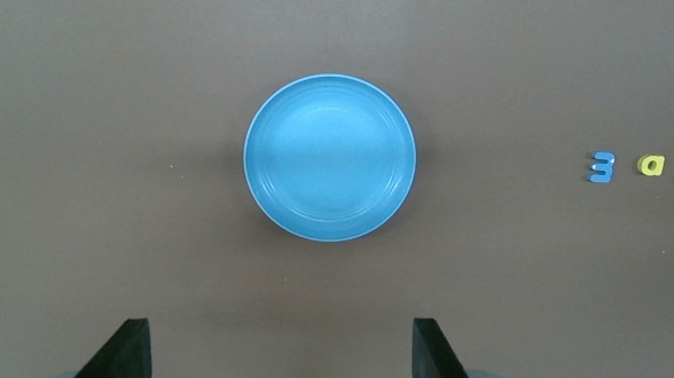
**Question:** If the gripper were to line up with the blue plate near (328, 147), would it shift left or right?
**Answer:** right

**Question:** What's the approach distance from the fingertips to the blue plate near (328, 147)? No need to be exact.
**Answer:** 14 in

